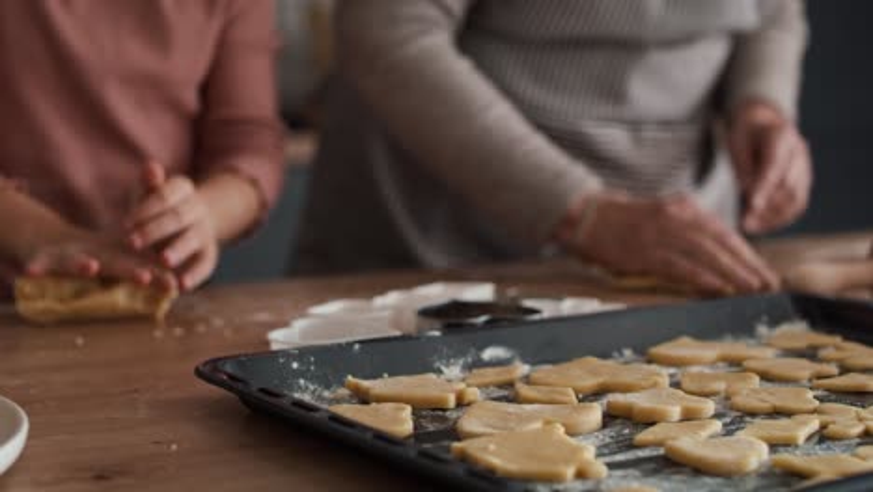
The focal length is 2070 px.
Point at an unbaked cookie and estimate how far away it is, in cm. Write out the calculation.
Pixel: (532, 455)
Edges: (452, 448), (605, 466)
Apparent span = √((605 - 452)² + (466 - 448)²) = 154 px
Physical span ≈ 8.1 cm
Depth = focal length · physical span / apparent span = 2070 · 8.1 / 154 = 108.9 cm
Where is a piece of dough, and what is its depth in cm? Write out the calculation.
Pixel: (88, 299)
Edges: (15, 299), (172, 300)
Apparent span = √((172 - 15)² + (300 - 299)²) = 157 px
Physical span ≈ 11.2 cm
Depth = focal length · physical span / apparent span = 2070 · 11.2 / 157 = 147.7 cm
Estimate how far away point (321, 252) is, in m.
2.00
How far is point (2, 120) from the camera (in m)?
1.66
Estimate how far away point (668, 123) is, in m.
1.92
